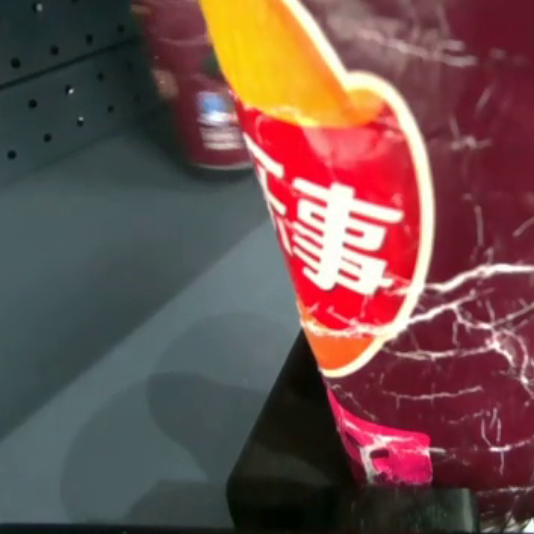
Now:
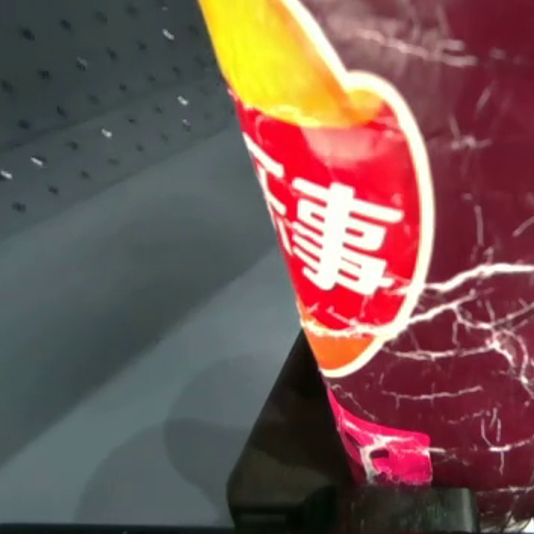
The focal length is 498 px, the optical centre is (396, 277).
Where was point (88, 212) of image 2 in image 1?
[52, 179]
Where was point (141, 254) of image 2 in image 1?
[114, 227]
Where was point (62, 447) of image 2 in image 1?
[29, 444]
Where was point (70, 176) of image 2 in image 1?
[30, 138]
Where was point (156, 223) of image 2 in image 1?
[130, 192]
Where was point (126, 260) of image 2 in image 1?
[97, 234]
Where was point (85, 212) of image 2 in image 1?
[49, 179]
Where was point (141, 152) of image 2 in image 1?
[110, 113]
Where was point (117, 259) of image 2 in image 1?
[86, 232]
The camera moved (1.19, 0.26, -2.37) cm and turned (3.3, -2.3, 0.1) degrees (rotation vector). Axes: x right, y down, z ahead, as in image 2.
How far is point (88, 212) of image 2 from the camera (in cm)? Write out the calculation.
Match in image 1: (52, 179)
Lens distortion: small
Corrected for the turn = (52, 179) rotated by (-3.3, 2.3, -0.1) degrees = (84, 211)
Shift in x = 84 − 88 = -4 px, too small to triangulate
Depth by eye ≈ 35.7 cm
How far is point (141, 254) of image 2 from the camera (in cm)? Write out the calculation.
Match in image 1: (114, 227)
Lens distortion: small
Corrected for the turn = (114, 227) rotated by (-3.3, 2.3, -0.1) degrees = (141, 257)
Shift in y = 257 − 254 = 3 px, too small to triangulate
Depth by eye ≈ 33.1 cm
